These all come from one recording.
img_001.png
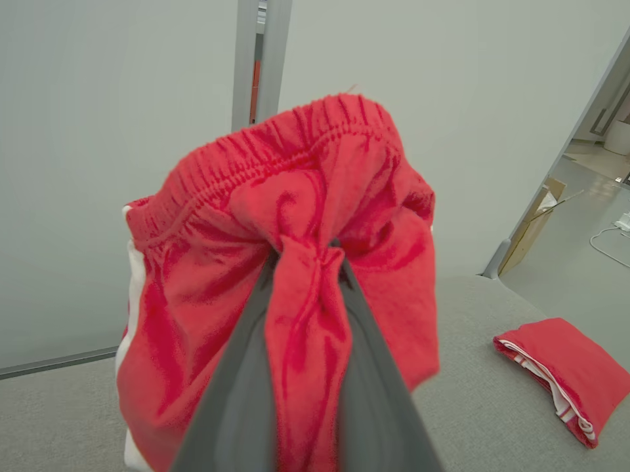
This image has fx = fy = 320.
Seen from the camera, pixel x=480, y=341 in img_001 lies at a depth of fifty-four centimetres.
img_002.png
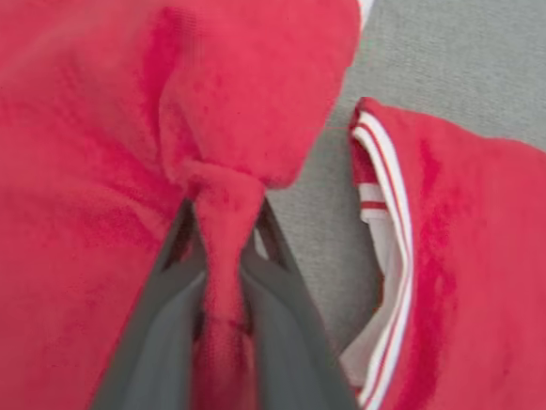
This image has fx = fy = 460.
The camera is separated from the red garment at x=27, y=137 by fourteen centimetres.
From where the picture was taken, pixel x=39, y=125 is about fourteen centimetres away.
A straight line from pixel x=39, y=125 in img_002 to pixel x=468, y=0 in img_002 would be twenty-nine centimetres long.
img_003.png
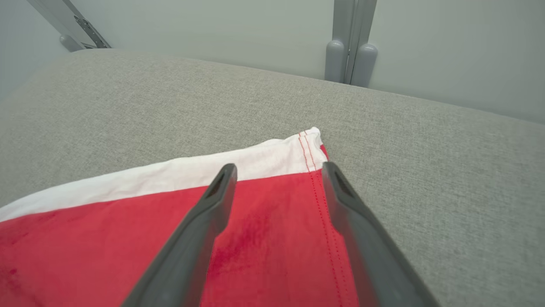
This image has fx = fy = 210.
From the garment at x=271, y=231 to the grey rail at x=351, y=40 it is forty-four centimetres.
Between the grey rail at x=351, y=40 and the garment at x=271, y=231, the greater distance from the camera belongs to the grey rail.
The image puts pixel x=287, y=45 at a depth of fifty-one centimetres.
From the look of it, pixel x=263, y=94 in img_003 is twenty-three centimetres from the camera.
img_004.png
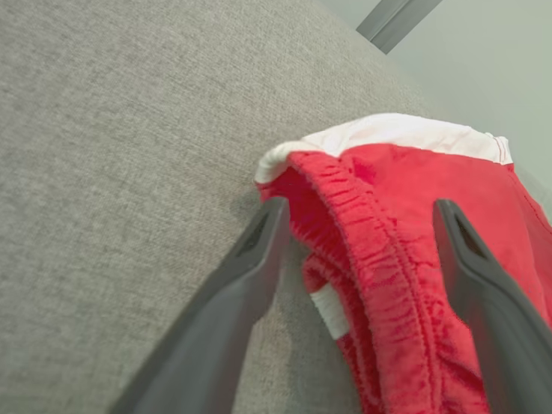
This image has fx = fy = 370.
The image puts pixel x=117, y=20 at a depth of sixteen centimetres.
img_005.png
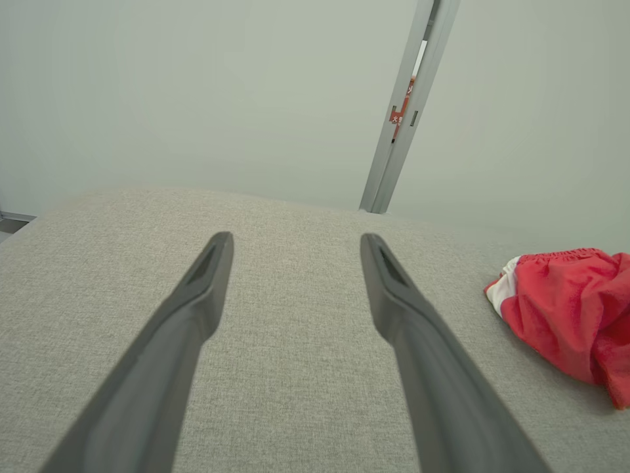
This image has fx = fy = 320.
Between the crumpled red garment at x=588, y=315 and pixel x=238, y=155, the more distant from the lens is pixel x=238, y=155.
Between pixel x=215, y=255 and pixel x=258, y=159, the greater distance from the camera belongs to pixel x=258, y=159.
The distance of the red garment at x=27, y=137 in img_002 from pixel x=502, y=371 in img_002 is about twenty-three centimetres.
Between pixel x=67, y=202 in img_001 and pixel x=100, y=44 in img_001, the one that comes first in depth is pixel x=100, y=44 in img_001.
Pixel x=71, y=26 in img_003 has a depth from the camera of seventy-six centimetres.
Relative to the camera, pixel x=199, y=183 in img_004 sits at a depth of fourteen centimetres.
